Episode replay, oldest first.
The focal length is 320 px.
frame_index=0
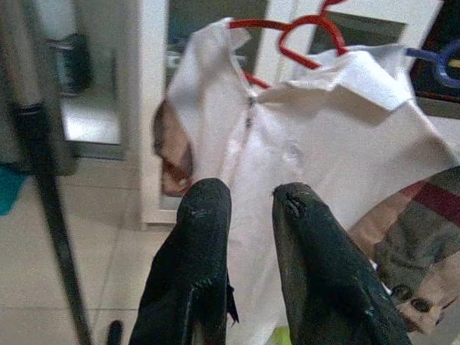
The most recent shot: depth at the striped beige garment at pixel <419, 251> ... 10.2 inches
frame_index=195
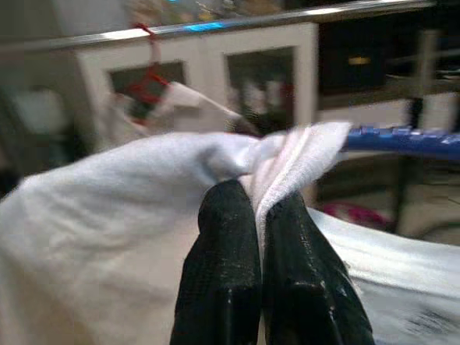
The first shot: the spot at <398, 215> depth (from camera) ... 10.8 inches
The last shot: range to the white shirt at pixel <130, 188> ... 4.2 inches
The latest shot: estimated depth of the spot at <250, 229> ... 2.7 inches
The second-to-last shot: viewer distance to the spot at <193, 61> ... 15.7 inches
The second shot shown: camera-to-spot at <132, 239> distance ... 4.7 inches
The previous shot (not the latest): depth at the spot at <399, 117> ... 10.1 inches
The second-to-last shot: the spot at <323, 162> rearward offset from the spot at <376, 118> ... 1.8 inches
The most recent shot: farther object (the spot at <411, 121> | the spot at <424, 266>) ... the spot at <411, 121>
